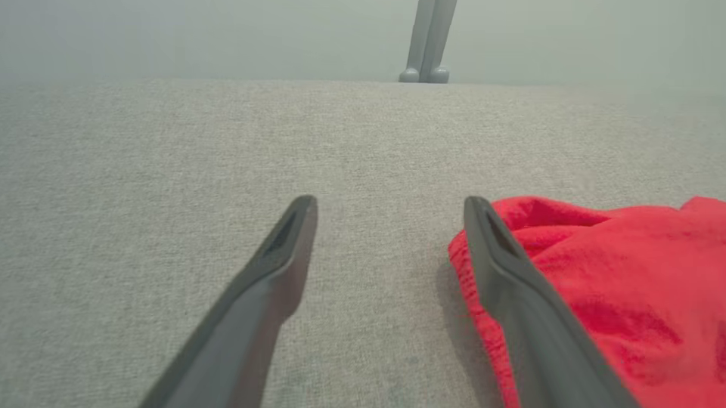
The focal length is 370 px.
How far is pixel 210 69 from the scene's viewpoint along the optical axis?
614 millimetres

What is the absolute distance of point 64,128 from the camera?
276 millimetres

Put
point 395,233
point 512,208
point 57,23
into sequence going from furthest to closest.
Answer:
point 57,23, point 395,233, point 512,208

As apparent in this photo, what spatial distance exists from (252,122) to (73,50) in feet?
1.51

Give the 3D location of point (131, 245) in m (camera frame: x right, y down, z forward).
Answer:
(-0.127, 0.023, 0.207)

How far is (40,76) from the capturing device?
56.4 centimetres

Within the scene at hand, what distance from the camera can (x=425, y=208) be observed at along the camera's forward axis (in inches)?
9.67

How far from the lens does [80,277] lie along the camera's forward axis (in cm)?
19.1

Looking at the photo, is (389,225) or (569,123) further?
(569,123)

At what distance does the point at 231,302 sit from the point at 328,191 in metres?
0.18

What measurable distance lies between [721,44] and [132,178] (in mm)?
1241

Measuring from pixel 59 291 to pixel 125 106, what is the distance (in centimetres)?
17.9

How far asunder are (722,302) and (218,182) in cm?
28.5

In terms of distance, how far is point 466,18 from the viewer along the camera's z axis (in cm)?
64.3

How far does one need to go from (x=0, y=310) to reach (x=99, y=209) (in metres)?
0.07

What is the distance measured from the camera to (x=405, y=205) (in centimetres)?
24.6

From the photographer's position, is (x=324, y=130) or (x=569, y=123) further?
(x=569, y=123)

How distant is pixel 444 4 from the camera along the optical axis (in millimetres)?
616

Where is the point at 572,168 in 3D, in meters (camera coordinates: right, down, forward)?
(0.173, -0.030, 0.294)

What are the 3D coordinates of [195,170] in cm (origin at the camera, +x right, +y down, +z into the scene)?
(-11.3, -2.3, 25.2)

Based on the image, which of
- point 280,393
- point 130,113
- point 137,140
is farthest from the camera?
point 130,113

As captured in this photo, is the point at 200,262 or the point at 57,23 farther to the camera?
the point at 57,23

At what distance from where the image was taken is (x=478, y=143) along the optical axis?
30.7 centimetres
